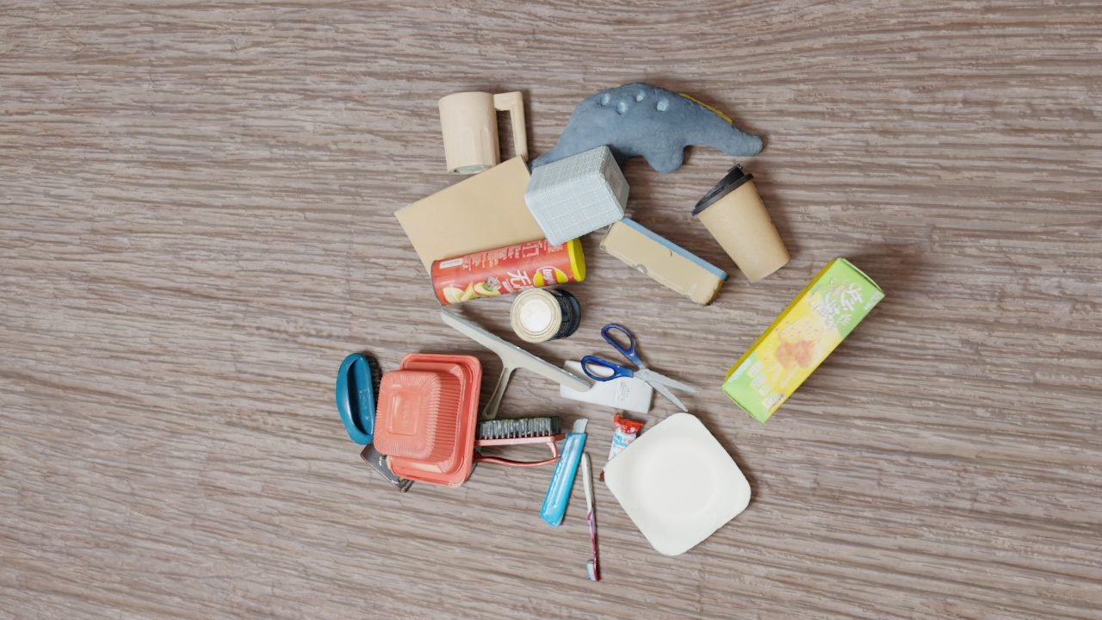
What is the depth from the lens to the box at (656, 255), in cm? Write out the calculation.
Edges: (608, 230), (717, 291)
Actual size parallel to the image plane ≈ 17.0 cm
Size in pixels = √((717 − 608)² + (291 − 230)²) = 125 px
Focal length ≈ 790 px
Depth = focal length × actual size / size in pixels = 790 × 17.0 / 125 = 107.4 cm
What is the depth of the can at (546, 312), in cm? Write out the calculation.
Edges: (510, 314), (581, 314)
Actual size parallel to the image plane ≈ 10.0 cm
Size in pixels = 581 − 510 = 71 px
Depth = focal length × actual size / size in pixels = 790 × 10.0 / 71 = 111.3 cm
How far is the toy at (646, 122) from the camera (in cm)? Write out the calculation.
Edges: (556, 141), (763, 145)
Actual size parallel to the image plane ≈ 28.6 cm
Size in pixels = √((763 − 556)² + (145 − 141)²) = 207 px
Depth = focal length × actual size / size in pixels = 790 × 28.6 / 207 = 109.1 cm
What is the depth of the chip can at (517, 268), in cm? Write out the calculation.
Edges: (432, 283), (584, 256)
Actual size parallel to the image plane ≈ 22.2 cm
Size in pixels = √((584 − 432)² + (283 − 256)²) = 154 px
Depth = focal length × actual size / size in pixels = 790 × 22.2 / 154 = 113.9 cm
